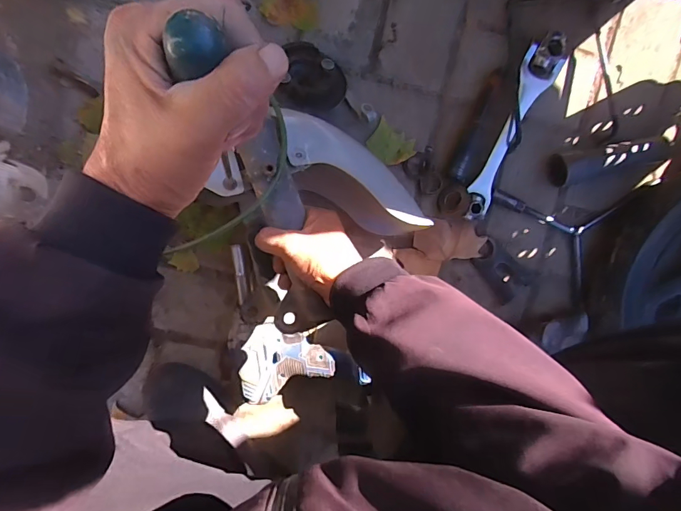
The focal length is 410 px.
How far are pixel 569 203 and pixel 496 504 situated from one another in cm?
49.6

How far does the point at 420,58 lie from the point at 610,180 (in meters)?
0.303

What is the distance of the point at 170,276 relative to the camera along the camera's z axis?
55.9cm

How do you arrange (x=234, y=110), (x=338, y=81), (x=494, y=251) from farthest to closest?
(x=494, y=251) > (x=338, y=81) > (x=234, y=110)

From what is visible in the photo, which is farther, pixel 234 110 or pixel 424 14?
pixel 424 14

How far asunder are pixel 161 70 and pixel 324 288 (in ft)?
0.696

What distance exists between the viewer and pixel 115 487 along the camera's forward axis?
30.2 cm

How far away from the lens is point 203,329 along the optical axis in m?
0.576

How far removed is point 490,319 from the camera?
276mm

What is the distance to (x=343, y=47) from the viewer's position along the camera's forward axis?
1.702ft

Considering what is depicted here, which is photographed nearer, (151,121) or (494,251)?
(151,121)

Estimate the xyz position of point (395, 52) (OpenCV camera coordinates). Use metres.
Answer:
(0.071, -0.261, 0.518)

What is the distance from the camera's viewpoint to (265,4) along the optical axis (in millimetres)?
502

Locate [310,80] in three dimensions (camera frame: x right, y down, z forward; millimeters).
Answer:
(-35, -211, 491)

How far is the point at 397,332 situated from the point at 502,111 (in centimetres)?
37.8

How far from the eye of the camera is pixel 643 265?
1.647 feet

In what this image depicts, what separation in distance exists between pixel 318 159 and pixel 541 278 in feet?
1.188

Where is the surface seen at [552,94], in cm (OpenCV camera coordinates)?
(28.0, -21.3, 52.4)

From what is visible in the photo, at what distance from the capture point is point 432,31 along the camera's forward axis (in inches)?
20.35

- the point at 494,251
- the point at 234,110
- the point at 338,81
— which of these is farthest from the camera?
the point at 494,251

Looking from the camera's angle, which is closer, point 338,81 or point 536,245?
point 338,81

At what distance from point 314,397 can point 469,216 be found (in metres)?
0.332

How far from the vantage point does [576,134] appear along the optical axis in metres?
0.540
